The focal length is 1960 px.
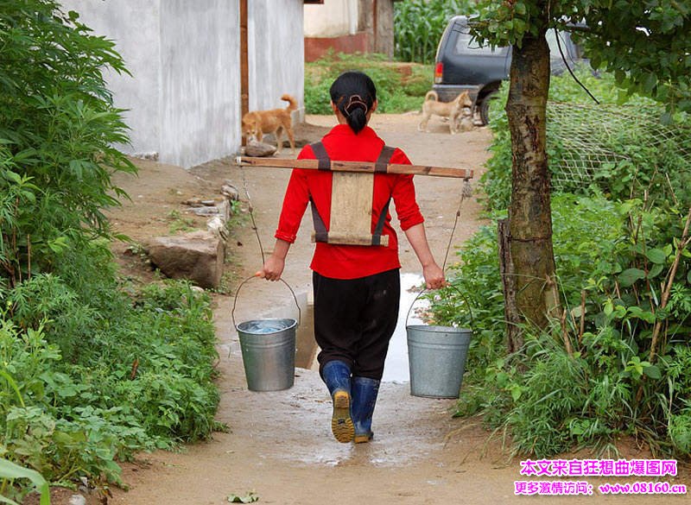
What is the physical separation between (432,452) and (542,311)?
2.83ft

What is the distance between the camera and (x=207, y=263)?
16312 millimetres

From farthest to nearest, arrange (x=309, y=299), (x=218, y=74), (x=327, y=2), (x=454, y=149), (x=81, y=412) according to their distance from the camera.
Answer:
1. (x=327, y=2)
2. (x=454, y=149)
3. (x=218, y=74)
4. (x=309, y=299)
5. (x=81, y=412)

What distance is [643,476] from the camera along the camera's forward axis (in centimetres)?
793

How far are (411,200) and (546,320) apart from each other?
2.89 feet

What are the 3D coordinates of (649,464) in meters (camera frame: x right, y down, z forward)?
(1.25, 0.87, 8.05)

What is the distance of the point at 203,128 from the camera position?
27.9 metres

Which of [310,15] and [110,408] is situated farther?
[310,15]

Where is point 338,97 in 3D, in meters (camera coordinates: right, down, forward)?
(-0.03, -0.73, 9.22)

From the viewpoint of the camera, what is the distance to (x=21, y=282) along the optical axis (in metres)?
9.38

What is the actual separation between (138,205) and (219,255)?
2609mm

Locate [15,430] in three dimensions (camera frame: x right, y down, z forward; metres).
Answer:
(-1.12, 0.60, 6.64)

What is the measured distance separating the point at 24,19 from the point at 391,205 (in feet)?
52.0

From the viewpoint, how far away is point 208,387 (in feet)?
35.3

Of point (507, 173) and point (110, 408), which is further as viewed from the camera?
point (507, 173)

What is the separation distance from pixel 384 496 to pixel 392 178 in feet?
6.41

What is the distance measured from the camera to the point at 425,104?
40.7 m

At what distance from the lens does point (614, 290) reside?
877cm

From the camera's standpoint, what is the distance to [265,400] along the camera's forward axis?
464 inches

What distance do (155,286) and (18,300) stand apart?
5306 millimetres

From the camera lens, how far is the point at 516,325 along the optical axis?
9.62m

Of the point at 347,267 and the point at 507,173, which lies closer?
the point at 347,267

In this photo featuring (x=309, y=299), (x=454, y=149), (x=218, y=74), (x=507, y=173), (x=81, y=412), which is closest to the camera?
(x=81, y=412)
